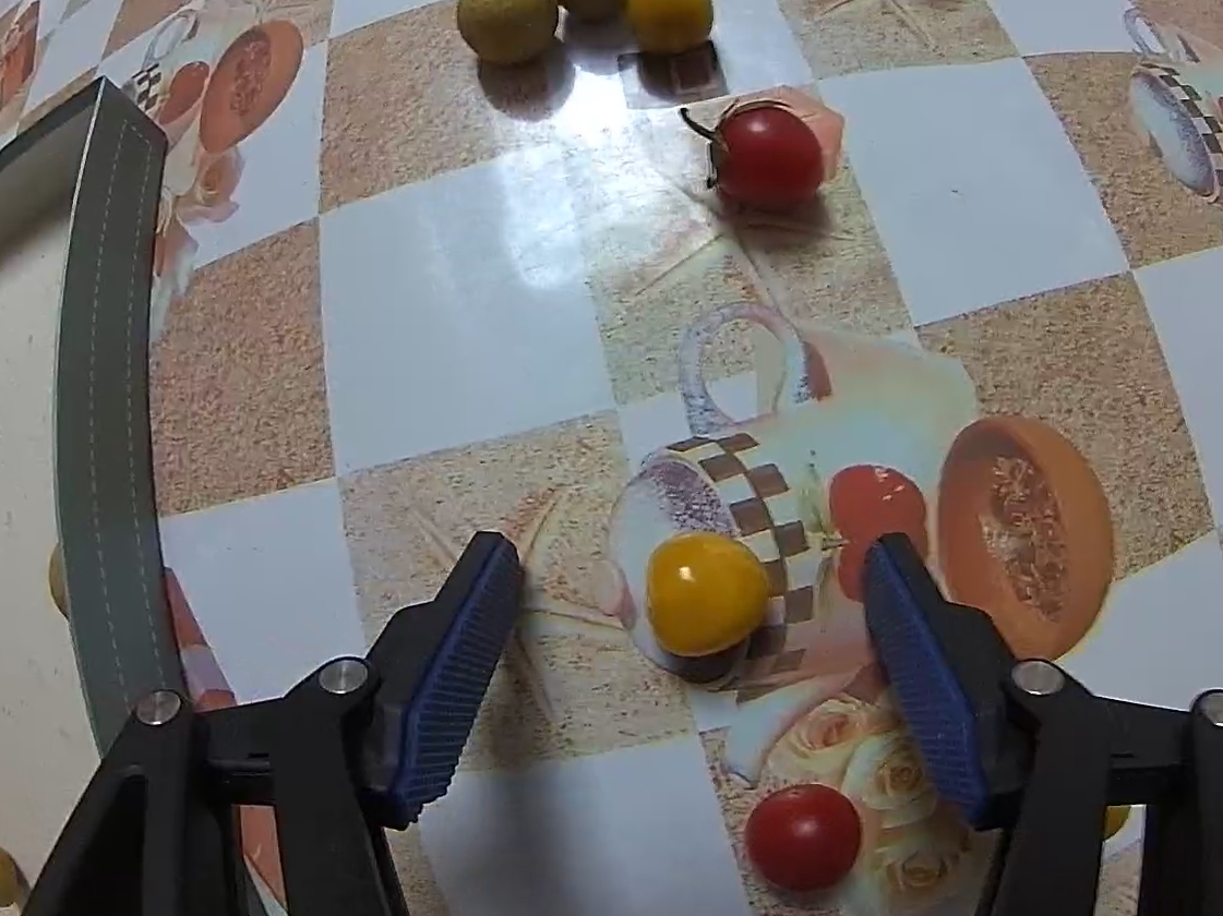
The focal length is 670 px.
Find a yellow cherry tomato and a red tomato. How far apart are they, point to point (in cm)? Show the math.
Yellow cherry tomato: pixel (704, 580), depth ≈ 10.8 cm
Red tomato: pixel (801, 836), depth ≈ 9.5 cm
Gap in the image plane ≈ 4.9 cm
Depth gap = 10.8 - 9.5 = 1.3 cm
Total distance = √(gap in the image plane² + depth gap²) = √(4.9² + 1.3²) = 5.1 cm
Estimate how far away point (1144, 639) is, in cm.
11.5
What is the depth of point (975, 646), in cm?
8.1
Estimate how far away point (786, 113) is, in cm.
13.0
